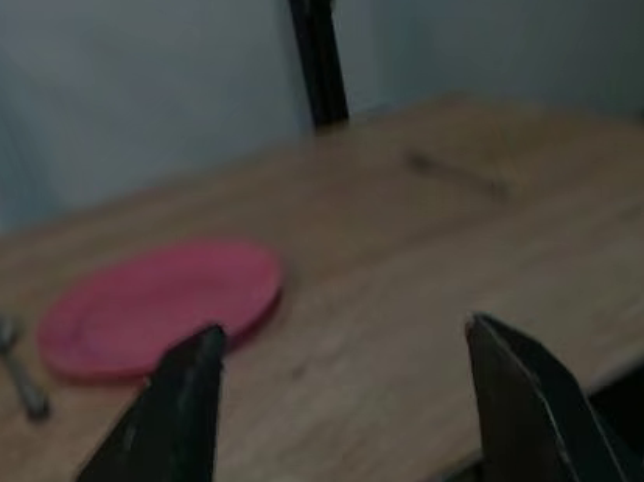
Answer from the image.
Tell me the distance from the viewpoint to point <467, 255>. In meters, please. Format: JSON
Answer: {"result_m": 0.518}
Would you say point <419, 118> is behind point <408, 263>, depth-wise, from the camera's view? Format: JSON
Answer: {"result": true}
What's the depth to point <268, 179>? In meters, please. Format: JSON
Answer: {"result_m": 0.780}
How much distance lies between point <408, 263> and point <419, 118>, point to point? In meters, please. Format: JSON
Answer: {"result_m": 0.408}
